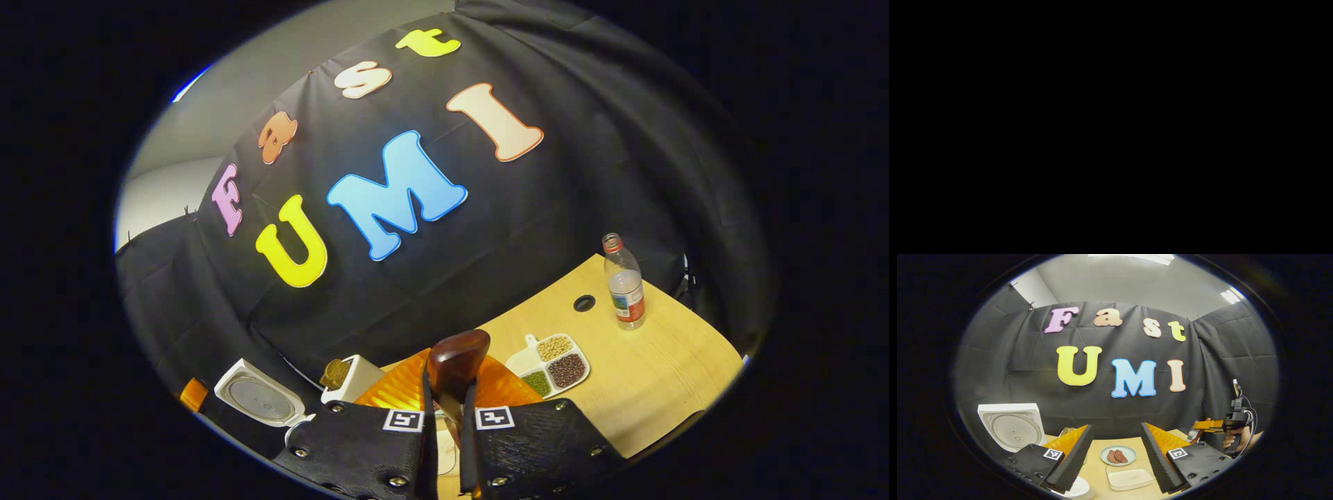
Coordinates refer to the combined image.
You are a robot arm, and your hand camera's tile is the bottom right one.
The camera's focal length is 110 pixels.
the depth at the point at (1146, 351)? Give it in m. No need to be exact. roughly 0.86 metres
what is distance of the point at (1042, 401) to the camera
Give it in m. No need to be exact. roughly 0.69 metres
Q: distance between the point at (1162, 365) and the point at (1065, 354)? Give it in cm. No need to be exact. roughly 80 centimetres
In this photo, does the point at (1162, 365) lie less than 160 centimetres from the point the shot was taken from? yes
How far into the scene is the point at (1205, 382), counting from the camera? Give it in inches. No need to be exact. roughly 33 inches
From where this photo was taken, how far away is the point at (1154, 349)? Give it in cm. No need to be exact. roughly 87 centimetres
